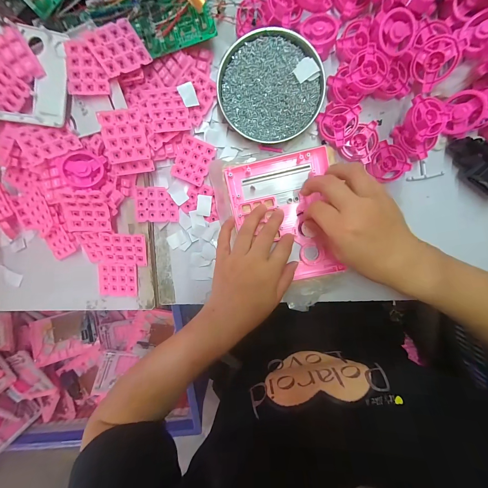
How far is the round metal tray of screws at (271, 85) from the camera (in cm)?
30.2
